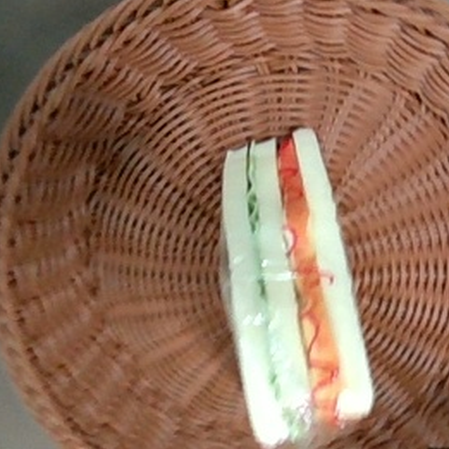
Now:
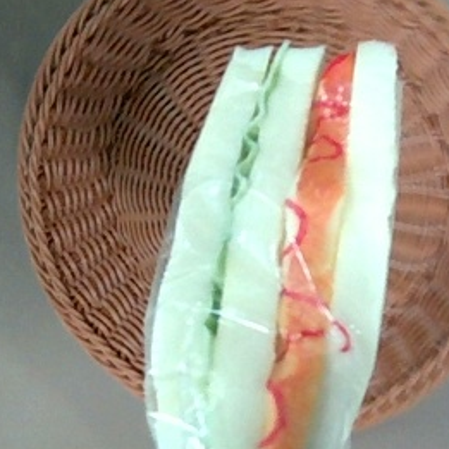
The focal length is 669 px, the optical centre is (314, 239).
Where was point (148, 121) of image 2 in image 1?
[131, 196]
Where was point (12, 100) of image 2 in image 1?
out of view
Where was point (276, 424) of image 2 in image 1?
moved
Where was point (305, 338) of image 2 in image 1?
moved
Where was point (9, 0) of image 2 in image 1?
out of view
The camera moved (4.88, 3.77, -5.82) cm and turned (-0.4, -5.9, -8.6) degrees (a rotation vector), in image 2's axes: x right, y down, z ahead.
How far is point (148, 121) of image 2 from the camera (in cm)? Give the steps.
Same point in image 1: (131, 196)
Lens distortion: small
With the camera's turn undone = (131, 196) rotated by (0.4, 5.9, 8.6) degrees = (212, 171)
Parallax in x = 212 - 148 = 64 px
Pixels from centre = 212 - 314 = -102 px
Depth = (focal length * move right - pixels from centre * move ahead) / parallax = (669 * 4.88 - (-102) * (-5.82)) / 64 = (3264.72 - 593.64) / 64 = 2671.08 / 64 = 41.7 cm
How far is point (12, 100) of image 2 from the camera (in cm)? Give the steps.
Same point in image 1: out of view, so can't triangulate
Estimated depth ≈ 44.9 cm
